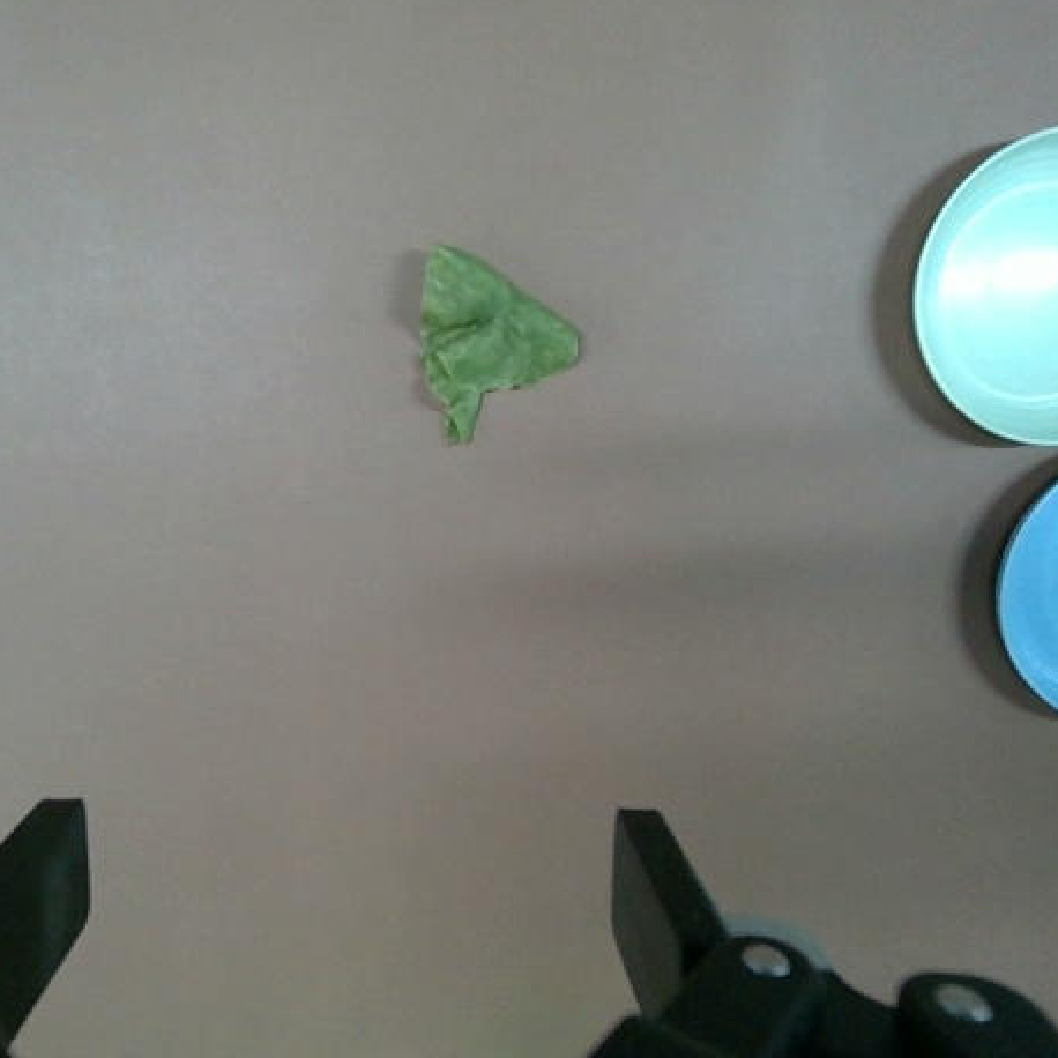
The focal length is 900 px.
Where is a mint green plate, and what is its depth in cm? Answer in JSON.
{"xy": [1031, 259], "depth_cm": 57.8}
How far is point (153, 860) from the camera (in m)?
0.639
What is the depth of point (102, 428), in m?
0.595
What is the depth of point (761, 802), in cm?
63.9
